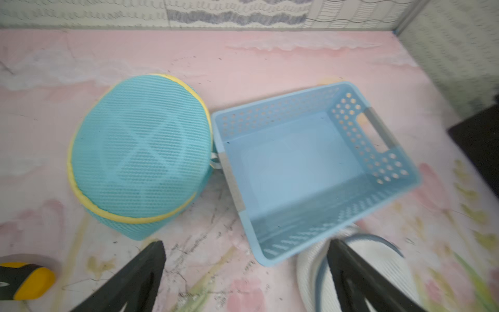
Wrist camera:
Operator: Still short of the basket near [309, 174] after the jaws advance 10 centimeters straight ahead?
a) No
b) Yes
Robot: b
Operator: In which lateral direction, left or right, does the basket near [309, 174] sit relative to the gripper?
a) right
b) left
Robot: a
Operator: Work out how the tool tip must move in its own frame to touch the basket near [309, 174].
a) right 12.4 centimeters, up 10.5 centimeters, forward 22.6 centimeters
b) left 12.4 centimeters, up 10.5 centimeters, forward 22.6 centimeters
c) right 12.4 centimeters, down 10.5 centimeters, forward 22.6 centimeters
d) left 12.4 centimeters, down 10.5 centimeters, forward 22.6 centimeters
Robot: c
